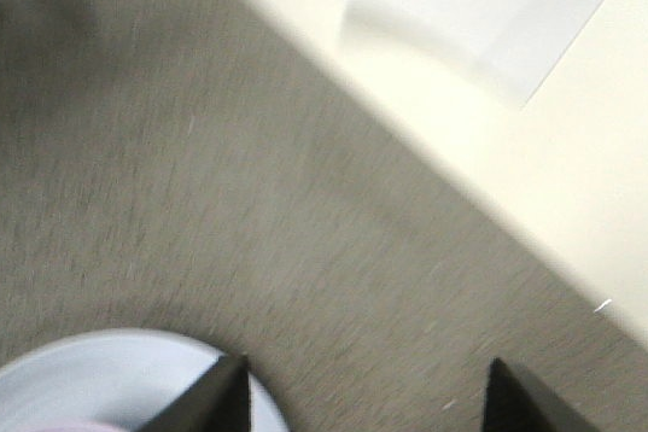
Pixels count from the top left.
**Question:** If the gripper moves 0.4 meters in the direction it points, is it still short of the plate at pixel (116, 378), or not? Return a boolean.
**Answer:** false

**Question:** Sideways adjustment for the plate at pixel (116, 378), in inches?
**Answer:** 6.1 inches left

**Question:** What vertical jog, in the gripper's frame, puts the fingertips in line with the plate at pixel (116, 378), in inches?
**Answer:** 5.3 inches down

